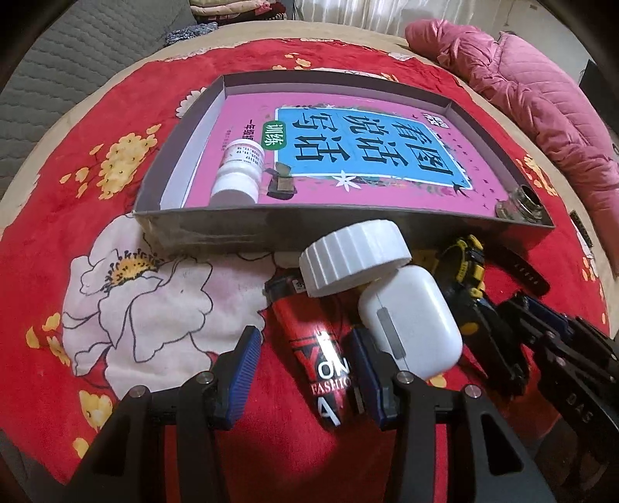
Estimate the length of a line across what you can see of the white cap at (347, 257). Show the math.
Physical size ≈ 4.5 cm
Edges: (302, 274), (403, 238)
Size in pixels = sqrt((403 - 302)^2 + (274 - 238)^2) = 107 px
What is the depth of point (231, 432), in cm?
8.4
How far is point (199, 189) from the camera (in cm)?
13.7
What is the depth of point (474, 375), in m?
0.102
